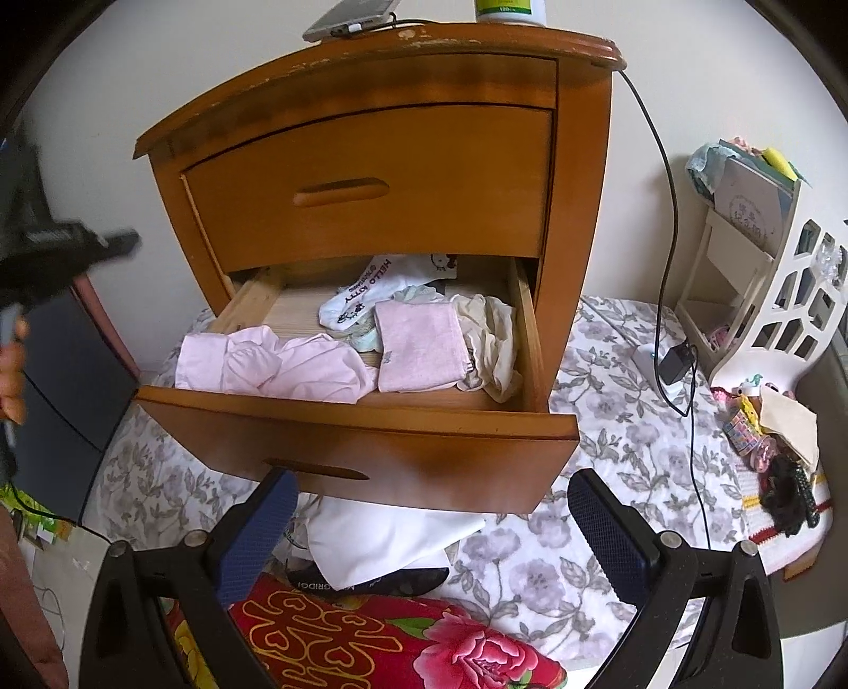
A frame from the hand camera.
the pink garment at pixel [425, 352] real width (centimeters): 7.9
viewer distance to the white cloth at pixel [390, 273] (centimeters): 39.8
